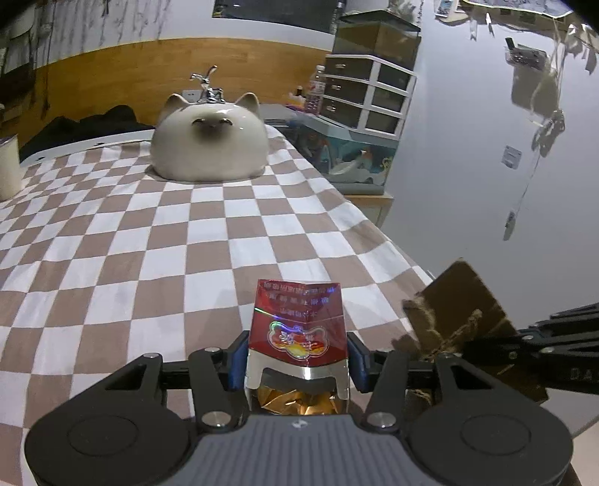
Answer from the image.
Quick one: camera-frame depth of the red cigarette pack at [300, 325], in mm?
135 millimetres.

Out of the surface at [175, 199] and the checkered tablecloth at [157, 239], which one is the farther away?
The surface at [175, 199].

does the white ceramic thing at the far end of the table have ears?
yes, it has two pointed ears on top.

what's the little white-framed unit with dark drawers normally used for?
it's used for storing and sorting small items.

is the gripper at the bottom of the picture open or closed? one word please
closed

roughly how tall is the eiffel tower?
about 330 metres

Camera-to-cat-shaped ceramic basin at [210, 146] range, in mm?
318 millimetres.

